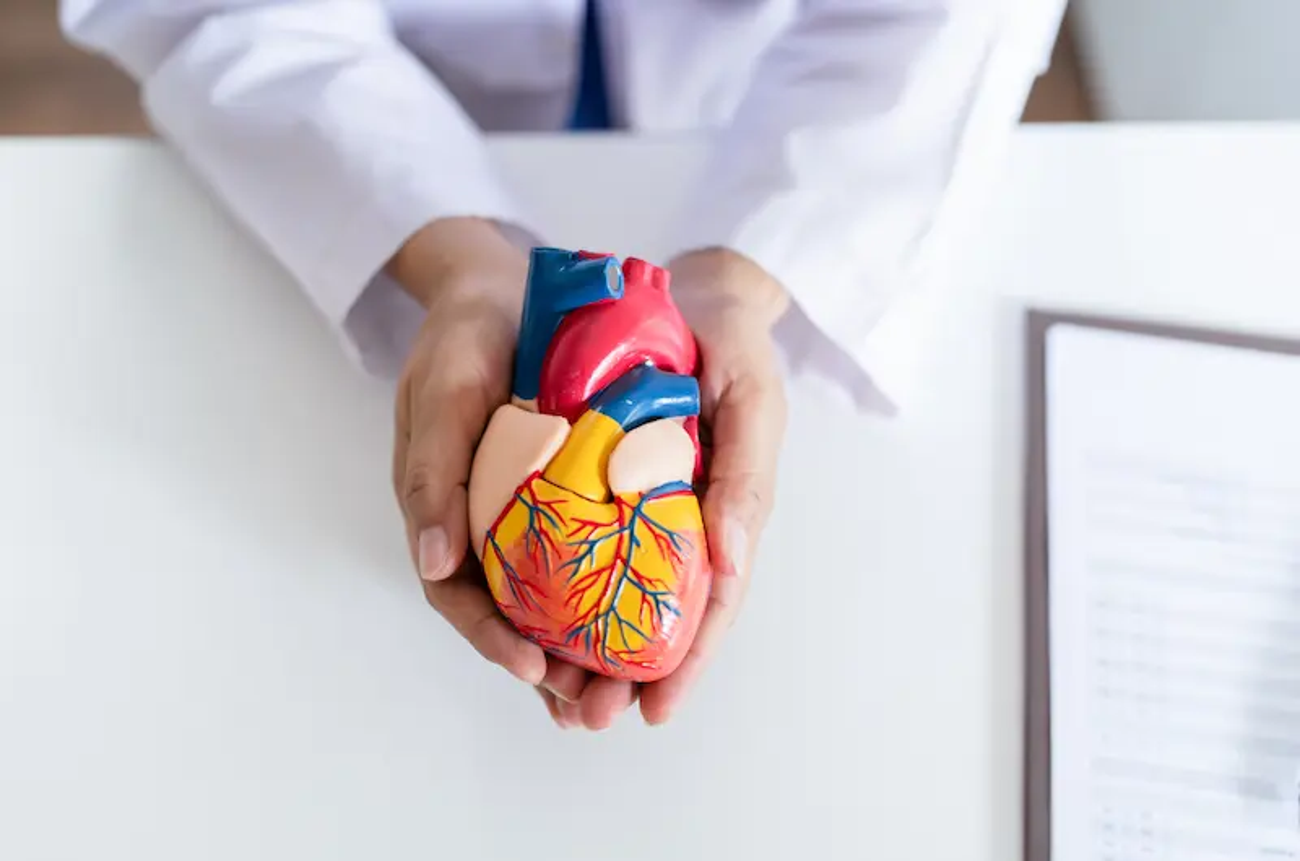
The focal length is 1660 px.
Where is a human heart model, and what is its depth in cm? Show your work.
Location: (597, 470)
Edges: (593, 255), (600, 671)
Size in pixels = √((600 - 593)² + (671 - 255)²) = 416 px
True size ≈ 13.0 cm
Distance from the camera = focal length · true size / size in pixels = 1660 · 13.0 / 416 = 51.9 cm
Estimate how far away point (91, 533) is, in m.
0.643
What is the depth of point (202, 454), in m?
0.658
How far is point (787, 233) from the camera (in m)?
0.649
